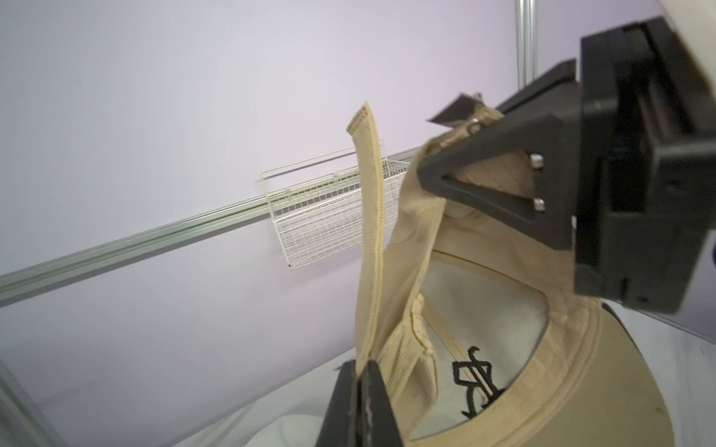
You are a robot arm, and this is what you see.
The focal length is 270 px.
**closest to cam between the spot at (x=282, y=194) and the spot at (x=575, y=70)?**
The spot at (x=575, y=70)

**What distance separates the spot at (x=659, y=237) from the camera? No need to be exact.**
3 inches

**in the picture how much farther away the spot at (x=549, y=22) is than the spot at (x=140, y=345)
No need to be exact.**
4 inches

